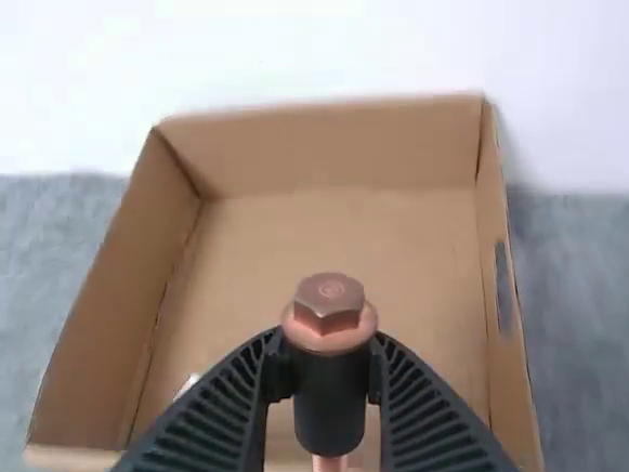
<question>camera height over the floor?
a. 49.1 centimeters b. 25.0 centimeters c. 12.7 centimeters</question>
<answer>b. 25.0 centimeters</answer>
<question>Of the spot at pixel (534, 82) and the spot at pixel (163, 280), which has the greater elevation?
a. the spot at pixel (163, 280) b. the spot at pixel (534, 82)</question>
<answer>b. the spot at pixel (534, 82)</answer>
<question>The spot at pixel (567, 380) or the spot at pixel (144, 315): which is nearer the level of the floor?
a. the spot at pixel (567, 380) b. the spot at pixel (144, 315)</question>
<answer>a. the spot at pixel (567, 380)</answer>
